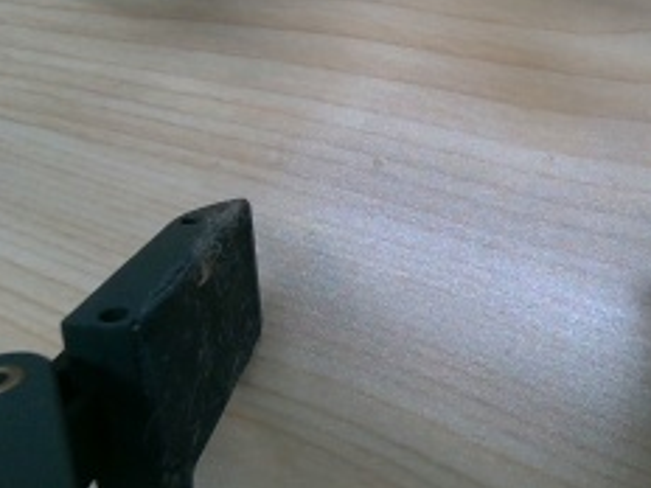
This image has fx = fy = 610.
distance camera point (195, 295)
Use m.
About 0.071 meters
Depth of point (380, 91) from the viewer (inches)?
About 4.9 inches
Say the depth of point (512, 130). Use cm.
About 11.7 centimeters
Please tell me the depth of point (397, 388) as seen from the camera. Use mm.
About 99 millimeters
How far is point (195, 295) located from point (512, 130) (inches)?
About 2.9 inches
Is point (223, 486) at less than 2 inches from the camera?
No
